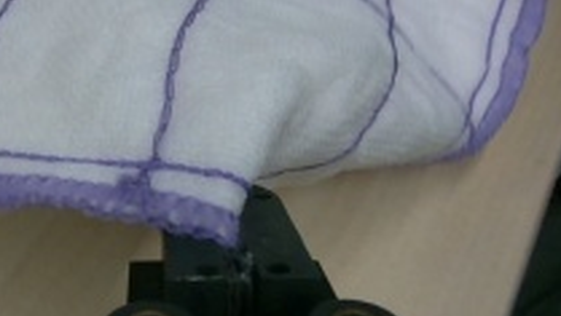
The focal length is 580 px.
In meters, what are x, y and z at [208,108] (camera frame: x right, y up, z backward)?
(-0.015, 0.010, -0.116)

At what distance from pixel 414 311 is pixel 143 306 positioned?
0.100 m

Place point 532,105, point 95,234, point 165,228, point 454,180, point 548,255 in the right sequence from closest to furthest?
1. point 165,228
2. point 95,234
3. point 454,180
4. point 532,105
5. point 548,255

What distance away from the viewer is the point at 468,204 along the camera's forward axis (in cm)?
17.9

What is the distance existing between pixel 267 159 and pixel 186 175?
21 mm

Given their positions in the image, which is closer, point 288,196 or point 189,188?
point 189,188

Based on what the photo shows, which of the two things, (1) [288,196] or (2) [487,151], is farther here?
(2) [487,151]

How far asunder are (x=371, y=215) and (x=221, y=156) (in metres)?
0.070

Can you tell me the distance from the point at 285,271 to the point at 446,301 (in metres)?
0.094

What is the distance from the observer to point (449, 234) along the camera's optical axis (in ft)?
0.563

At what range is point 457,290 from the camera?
0.165 m

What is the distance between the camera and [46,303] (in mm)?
119

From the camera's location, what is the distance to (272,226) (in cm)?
9.4

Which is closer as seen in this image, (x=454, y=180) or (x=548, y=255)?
(x=454, y=180)

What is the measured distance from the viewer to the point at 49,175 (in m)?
0.101

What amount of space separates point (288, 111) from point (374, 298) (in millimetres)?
59

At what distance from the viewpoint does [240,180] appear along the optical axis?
101 millimetres

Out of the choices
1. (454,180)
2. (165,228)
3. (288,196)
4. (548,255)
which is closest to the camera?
(165,228)

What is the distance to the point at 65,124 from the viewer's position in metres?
0.113

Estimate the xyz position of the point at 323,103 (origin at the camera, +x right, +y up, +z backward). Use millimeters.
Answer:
(9, 13, -139)

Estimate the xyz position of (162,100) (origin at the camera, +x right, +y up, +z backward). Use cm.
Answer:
(-2.4, 1.2, -11.7)

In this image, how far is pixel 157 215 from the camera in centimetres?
9.2

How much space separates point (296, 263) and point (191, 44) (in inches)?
2.83
